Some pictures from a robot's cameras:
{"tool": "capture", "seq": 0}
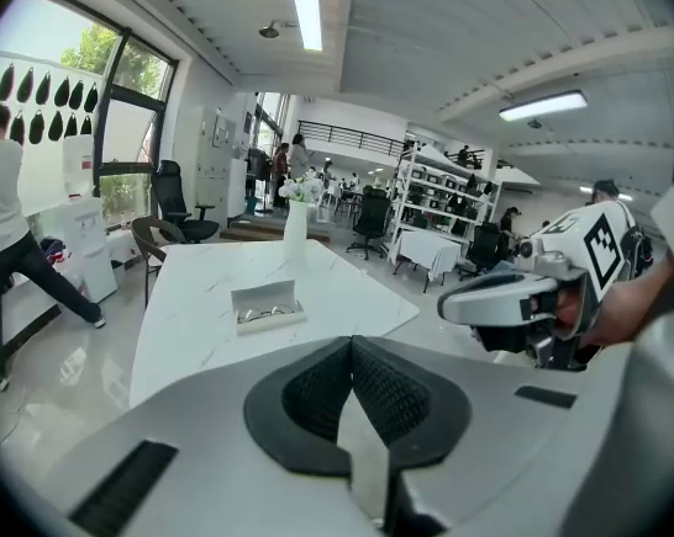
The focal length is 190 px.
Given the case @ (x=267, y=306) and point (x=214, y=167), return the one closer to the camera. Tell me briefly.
Looks like the case @ (x=267, y=306).
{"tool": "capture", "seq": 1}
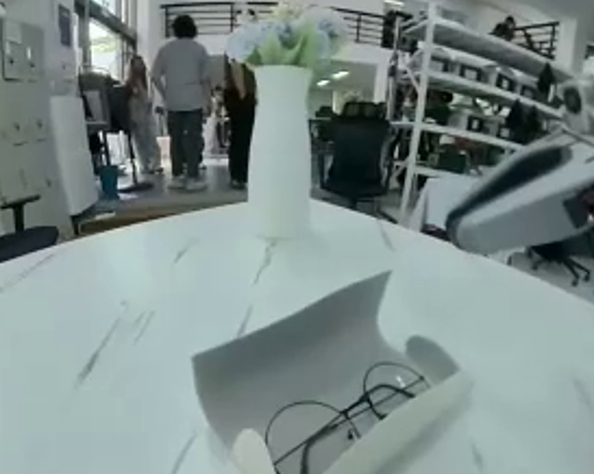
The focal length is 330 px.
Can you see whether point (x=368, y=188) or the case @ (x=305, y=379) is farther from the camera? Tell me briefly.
My answer is point (x=368, y=188).
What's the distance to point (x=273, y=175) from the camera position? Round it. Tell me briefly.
0.5 m from the camera.
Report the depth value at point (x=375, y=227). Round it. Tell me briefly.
It's roughly 0.6 m from the lens.
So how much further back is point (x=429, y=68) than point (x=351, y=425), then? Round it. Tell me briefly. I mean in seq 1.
2.6 m, approximately.
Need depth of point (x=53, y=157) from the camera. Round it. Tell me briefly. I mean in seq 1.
Roughly 2.5 m from the viewpoint.
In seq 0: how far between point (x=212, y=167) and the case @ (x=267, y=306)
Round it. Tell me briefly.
roughly 2.8 m
